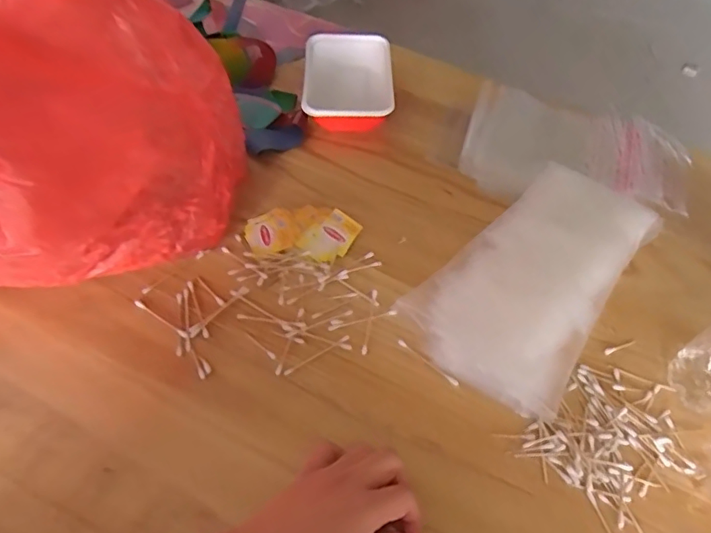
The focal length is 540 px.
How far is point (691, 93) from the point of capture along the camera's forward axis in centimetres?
146.7

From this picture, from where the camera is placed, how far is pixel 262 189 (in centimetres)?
65.4

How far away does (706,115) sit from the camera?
1.410m

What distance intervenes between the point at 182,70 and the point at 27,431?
357mm

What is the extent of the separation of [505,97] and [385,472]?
514mm

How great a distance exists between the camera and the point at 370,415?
1.633ft

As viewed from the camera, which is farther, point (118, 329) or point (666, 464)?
point (118, 329)

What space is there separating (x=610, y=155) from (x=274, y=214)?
413 millimetres

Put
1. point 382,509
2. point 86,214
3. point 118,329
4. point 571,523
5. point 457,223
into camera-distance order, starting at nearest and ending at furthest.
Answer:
point 382,509
point 571,523
point 86,214
point 118,329
point 457,223

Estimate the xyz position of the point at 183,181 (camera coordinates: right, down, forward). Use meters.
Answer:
(-0.168, -0.085, 0.551)

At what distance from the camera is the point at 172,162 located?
0.535 metres

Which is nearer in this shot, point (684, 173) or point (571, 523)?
point (571, 523)

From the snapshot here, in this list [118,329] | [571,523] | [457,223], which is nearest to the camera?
[571,523]

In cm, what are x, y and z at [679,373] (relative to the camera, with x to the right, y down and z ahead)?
(31.0, 10.3, 49.1)

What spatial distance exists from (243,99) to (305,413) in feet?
1.389

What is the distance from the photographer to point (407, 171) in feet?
2.140

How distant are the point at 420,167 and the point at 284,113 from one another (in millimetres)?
194

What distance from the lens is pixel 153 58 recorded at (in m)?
0.519

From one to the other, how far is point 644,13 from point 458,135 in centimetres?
139.4

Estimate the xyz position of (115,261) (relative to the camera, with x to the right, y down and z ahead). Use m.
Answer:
(-0.236, -0.005, 0.557)

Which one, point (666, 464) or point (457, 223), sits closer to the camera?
point (666, 464)

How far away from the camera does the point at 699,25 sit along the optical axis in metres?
1.580

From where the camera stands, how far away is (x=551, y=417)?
466 millimetres
